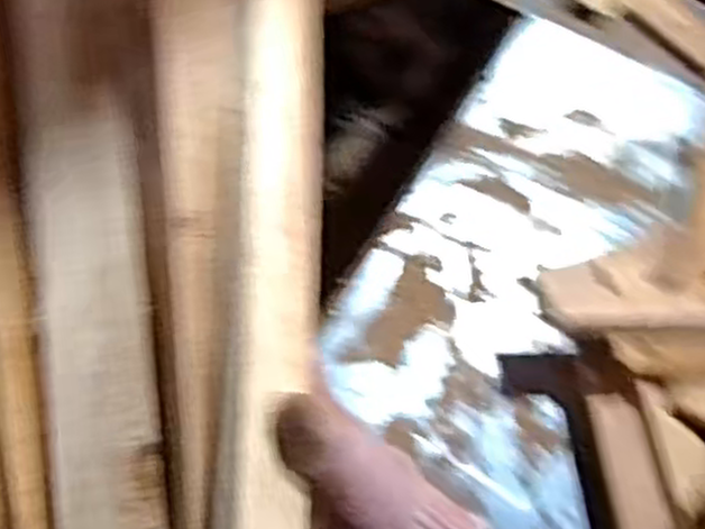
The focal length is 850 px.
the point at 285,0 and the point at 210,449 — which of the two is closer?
the point at 210,449

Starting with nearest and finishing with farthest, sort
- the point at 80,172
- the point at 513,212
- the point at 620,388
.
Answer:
the point at 80,172 < the point at 620,388 < the point at 513,212

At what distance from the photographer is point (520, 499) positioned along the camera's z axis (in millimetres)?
855

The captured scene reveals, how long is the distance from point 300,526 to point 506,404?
1.750 ft

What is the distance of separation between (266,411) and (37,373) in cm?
11.1

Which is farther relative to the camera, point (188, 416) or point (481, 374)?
point (481, 374)

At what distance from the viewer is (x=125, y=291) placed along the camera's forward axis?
1.311ft

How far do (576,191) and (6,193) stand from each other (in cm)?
73.7

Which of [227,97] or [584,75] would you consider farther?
[584,75]

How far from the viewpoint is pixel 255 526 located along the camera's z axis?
0.366 metres

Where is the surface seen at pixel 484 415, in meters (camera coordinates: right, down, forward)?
(0.124, 0.148, 0.883)

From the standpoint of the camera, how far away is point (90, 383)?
387mm

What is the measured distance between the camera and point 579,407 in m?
0.887

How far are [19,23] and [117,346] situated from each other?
0.176m

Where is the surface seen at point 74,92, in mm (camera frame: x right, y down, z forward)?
(-142, -88, 414)

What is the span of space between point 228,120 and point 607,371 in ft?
1.874

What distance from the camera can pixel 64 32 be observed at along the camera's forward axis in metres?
0.416

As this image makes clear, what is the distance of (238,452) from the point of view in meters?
0.367

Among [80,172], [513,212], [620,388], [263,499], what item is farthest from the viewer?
[513,212]

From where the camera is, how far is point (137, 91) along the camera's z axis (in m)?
0.420

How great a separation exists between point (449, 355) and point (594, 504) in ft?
0.614

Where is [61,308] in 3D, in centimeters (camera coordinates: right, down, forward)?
(-13.9, 2.1, 38.9)

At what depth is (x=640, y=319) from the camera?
847mm
